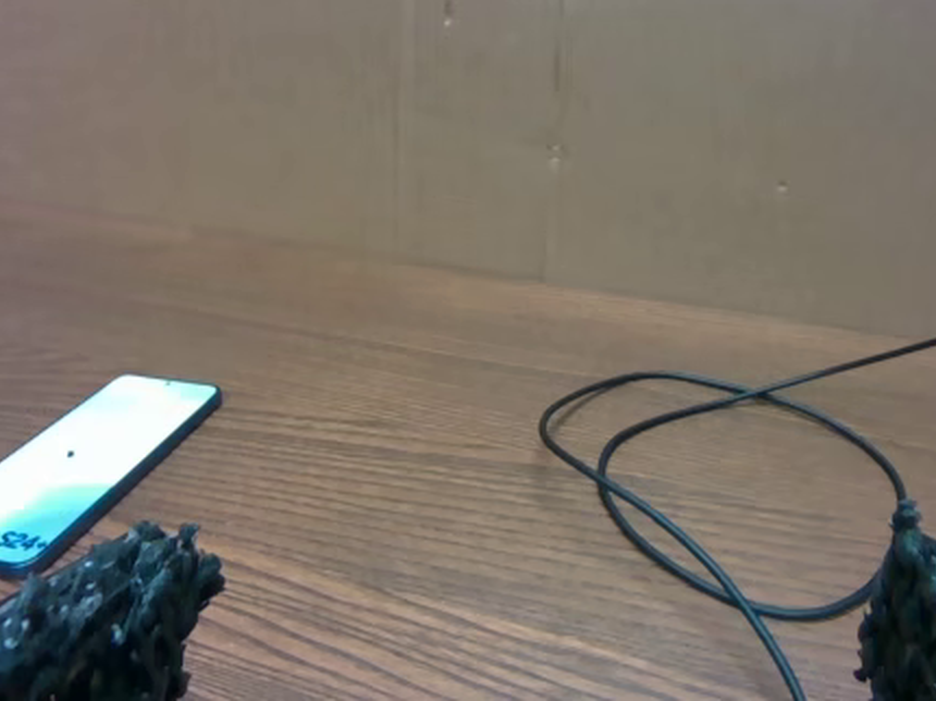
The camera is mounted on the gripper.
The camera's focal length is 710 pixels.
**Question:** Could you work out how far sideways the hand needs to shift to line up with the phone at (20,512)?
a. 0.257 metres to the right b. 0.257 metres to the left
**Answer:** b.

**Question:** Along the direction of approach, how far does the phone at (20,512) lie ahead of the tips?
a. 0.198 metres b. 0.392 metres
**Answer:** a.

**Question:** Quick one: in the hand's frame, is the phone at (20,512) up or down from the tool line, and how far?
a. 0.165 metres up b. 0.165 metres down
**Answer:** b.

